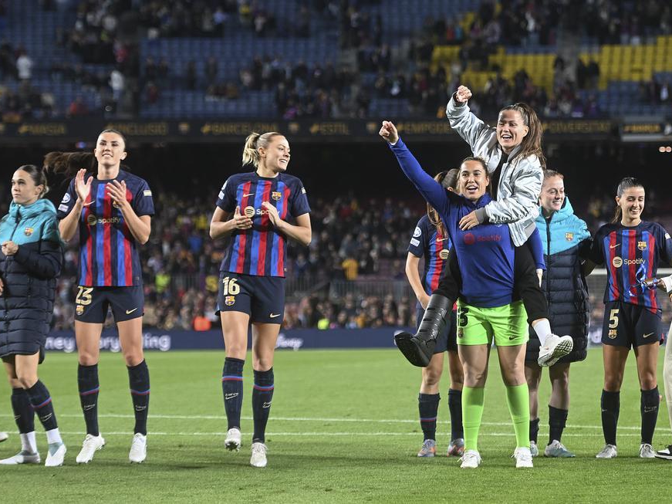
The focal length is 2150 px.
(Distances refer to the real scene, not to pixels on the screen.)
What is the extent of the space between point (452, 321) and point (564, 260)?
1.32 meters

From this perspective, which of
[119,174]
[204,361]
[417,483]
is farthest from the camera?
[204,361]

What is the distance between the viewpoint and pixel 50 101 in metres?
71.5

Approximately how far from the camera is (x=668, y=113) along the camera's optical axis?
6854 cm

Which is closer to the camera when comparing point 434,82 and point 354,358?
point 354,358

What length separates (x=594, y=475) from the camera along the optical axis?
14.8 metres

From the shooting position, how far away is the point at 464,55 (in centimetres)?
7376

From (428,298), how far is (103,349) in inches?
1685

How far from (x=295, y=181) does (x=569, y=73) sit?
58507 mm

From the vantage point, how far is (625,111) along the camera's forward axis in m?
70.4

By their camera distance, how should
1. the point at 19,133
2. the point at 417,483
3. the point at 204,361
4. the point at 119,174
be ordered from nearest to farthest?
the point at 417,483 → the point at 119,174 → the point at 204,361 → the point at 19,133

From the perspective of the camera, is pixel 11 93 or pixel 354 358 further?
pixel 11 93

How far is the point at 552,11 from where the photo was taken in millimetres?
75650

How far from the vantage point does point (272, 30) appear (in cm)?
7898

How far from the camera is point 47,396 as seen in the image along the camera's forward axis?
16.6m

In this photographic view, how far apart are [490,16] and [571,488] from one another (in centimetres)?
6335

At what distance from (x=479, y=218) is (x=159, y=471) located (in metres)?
2.97

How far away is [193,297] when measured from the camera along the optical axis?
62.6 metres

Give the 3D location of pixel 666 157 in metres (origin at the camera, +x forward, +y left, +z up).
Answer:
(73.66, -11.37, 3.26)

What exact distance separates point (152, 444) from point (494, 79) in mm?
51006

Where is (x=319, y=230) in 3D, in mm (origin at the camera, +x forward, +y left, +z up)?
(71640, 540, 720)

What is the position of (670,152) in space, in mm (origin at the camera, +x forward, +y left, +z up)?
(73345, -11450, 3404)

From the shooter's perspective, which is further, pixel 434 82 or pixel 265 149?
pixel 434 82
